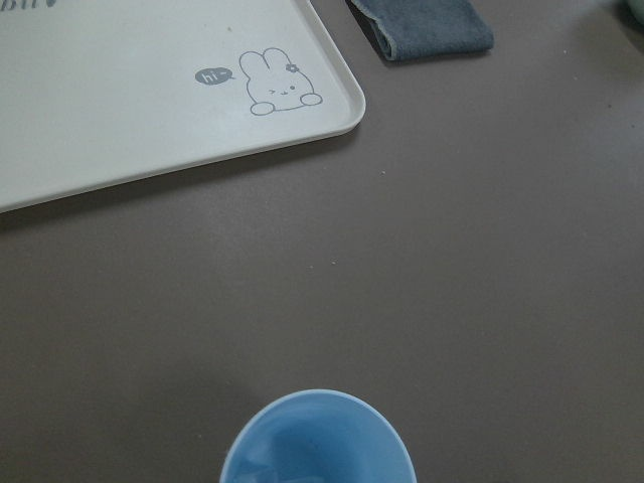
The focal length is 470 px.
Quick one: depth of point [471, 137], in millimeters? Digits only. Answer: 418
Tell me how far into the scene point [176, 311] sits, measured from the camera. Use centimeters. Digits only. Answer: 29.1
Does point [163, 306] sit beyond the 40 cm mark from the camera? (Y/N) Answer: N
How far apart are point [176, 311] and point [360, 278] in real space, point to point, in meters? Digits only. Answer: 0.126
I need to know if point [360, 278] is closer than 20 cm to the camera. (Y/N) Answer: N
